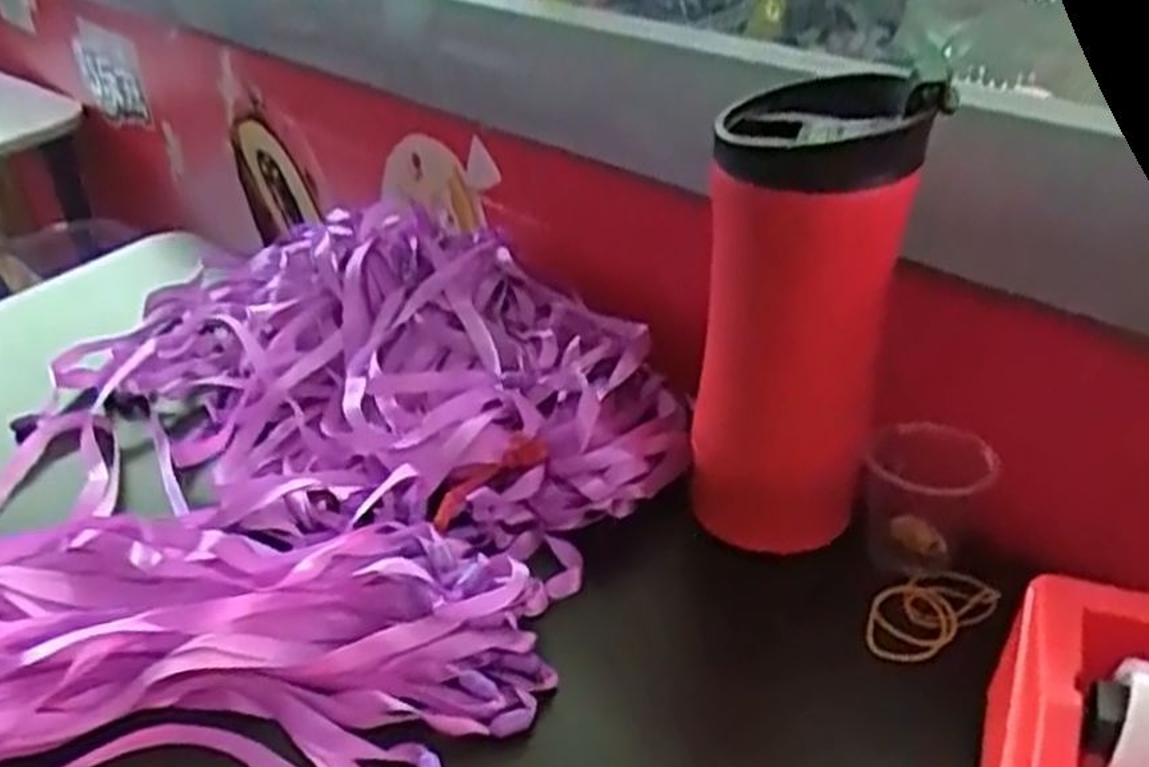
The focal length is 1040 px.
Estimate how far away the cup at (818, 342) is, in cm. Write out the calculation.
Edges: (850, 73), (729, 544)
Actual span ≈ 19.5 cm
Apparent span = √((850 - 729)² + (544 - 73)²) = 486 px
Distance from the camera = focal length · actual span / apparent span = 1040 · 19.5 / 486 = 41.7 cm
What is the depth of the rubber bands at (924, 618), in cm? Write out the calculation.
Edges: (864, 629), (998, 606)
Actual span ≈ 5.6 cm
Apparent span = √((998 - 864)² + (629 - 606)²) = 136 px
Distance from the camera = focal length · actual span / apparent span = 1040 · 5.6 / 136 = 42.8 cm
